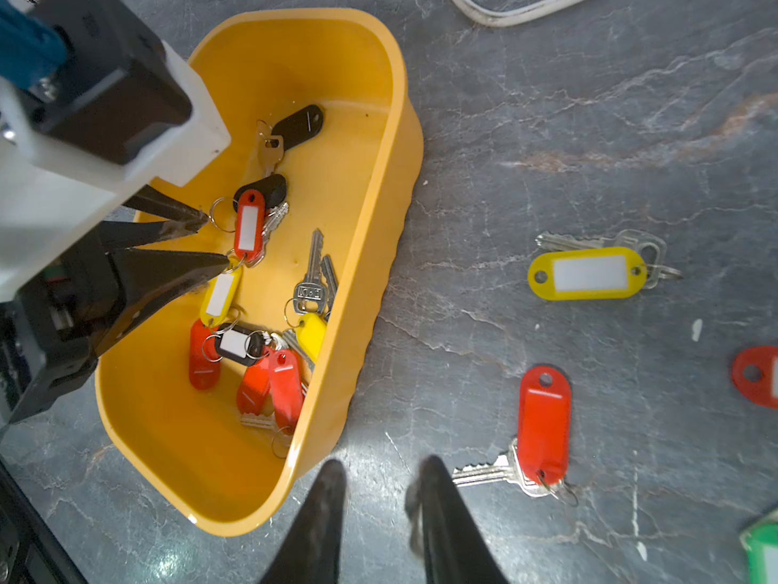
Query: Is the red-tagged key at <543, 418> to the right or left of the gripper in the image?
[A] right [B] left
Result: [A]
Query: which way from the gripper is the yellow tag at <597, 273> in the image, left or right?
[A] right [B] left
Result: [A]
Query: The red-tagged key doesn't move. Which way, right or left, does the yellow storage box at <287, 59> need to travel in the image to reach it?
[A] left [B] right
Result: [B]
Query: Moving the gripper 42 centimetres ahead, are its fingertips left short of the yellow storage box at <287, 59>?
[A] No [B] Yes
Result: [A]
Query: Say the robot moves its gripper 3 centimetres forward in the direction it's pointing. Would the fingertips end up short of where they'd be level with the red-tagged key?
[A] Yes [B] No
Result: [A]
